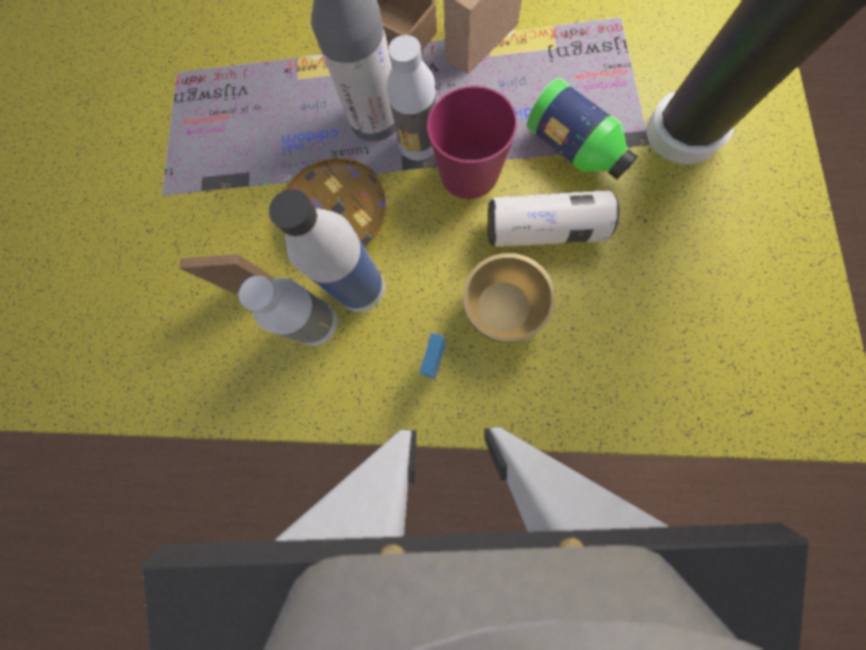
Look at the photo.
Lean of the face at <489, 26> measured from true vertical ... 0 degrees
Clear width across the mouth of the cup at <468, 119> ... 0.089 m
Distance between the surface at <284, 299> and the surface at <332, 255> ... 0.069 m
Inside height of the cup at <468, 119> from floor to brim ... 0.072 m
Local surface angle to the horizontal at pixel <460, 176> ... 83 degrees
